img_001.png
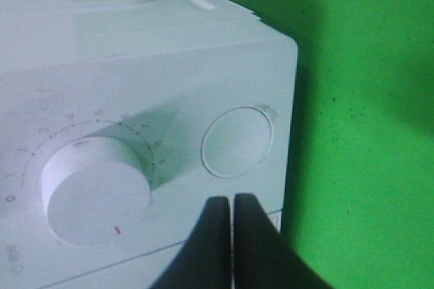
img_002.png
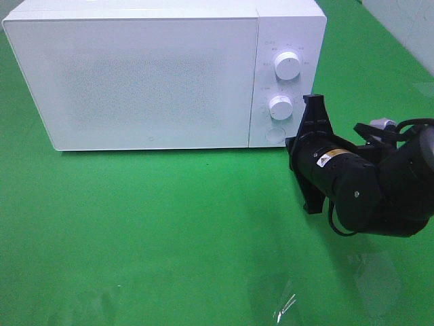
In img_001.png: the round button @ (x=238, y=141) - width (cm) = 3
